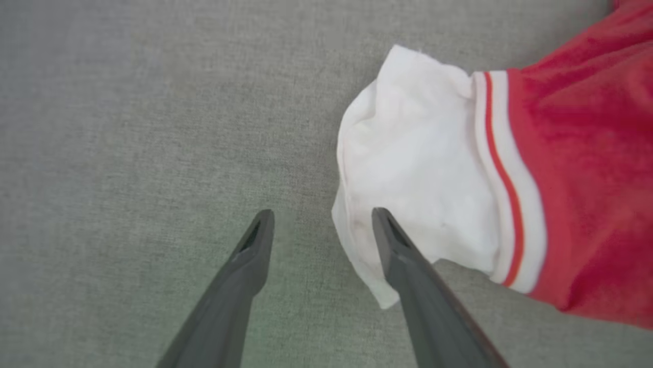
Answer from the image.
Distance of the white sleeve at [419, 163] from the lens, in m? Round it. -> 0.12 m
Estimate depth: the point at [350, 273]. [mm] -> 122 mm
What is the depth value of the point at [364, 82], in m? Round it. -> 0.14 m
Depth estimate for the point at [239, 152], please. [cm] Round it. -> 13 cm
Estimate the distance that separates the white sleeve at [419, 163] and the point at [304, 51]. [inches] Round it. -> 4 in
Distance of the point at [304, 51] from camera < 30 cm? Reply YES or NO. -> YES
